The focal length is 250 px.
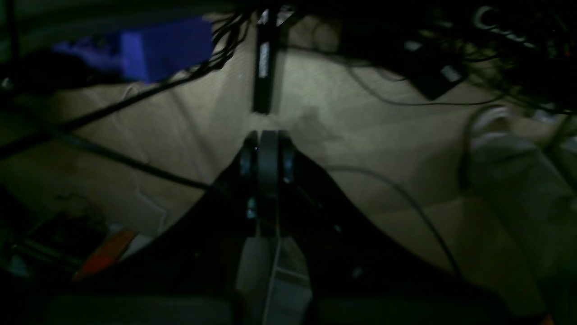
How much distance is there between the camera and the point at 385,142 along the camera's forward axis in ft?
1.293
